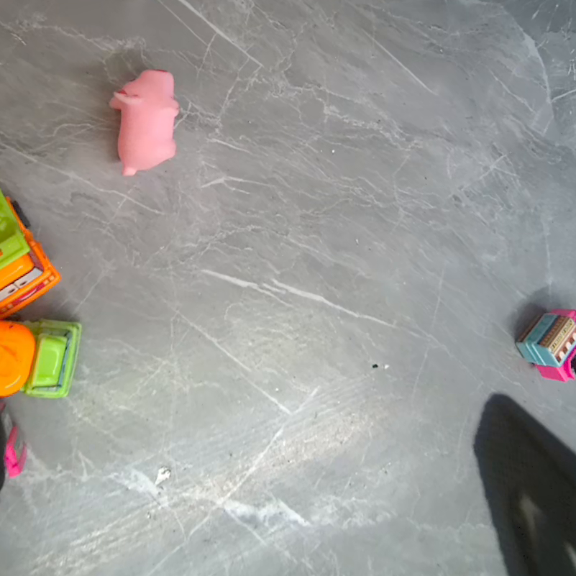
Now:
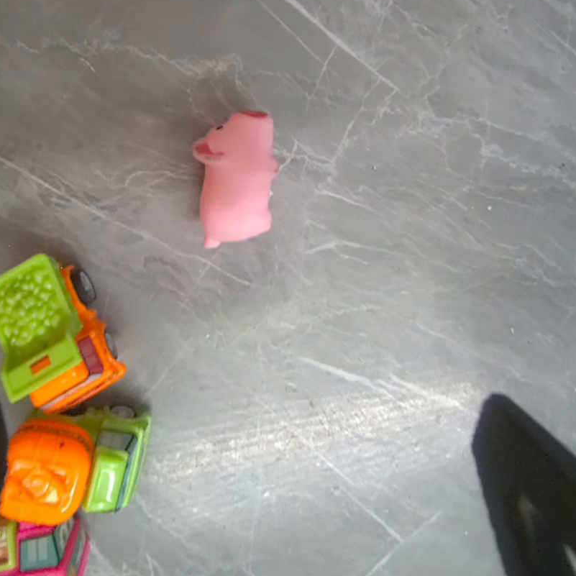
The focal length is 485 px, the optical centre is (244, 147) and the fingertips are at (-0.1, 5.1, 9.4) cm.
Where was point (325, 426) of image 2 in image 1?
[225, 325]
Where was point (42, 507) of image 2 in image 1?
out of view
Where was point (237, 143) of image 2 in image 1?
[148, 88]
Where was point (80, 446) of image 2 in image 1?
[26, 330]
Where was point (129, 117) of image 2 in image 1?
[55, 81]
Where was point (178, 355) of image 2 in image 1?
[103, 274]
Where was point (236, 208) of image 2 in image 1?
[148, 137]
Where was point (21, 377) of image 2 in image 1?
out of view
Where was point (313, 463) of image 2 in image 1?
[217, 356]
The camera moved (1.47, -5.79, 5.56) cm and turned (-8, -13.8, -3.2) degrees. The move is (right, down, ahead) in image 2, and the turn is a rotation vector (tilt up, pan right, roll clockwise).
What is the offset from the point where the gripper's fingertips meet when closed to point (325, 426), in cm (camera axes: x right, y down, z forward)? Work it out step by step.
In image 1: (225, 325)
Lens distortion: small
With the camera's turn undone = (225, 325) rotated by (8, 13.8, 3.2) degrees = (334, 255)
Shift in y = 255 - 426 = -171 px
Pixels from centre = 255 - 147 = 108 px
Depth = (focal length * move down - pixels from centre * move ahead) / shift = (485 * (-5.79) - 108 * 5.56) / (-171) = (-2808.15 - 600.48) / (-171) = -3408.63 / (-171) = 19.9 cm
Right of the camera ≈ 3.3 cm
Down from the camera ≈ 10.7 cm
Offset = (right, down, depth) - fingertips = (3.3, 10.7, 19.9) - (-0.1, 5.1, 9.4) = (3.4, 5.6, 10.5) cm
Between the fingers? no
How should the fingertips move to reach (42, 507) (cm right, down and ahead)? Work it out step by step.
In image 1: out of view, so can't triangulate
Depth ≈ 15.5 cm
Right of the camera ≈ -6.4 cm
Down from the camera ≈ 10.8 cm
Offset = (right, down, depth) - fingertips = (-6.4, 10.8, 15.5) - (-0.1, 5.1, 9.4) = (-6.3, 5.7, 6.1) cm
Between the fingers? no
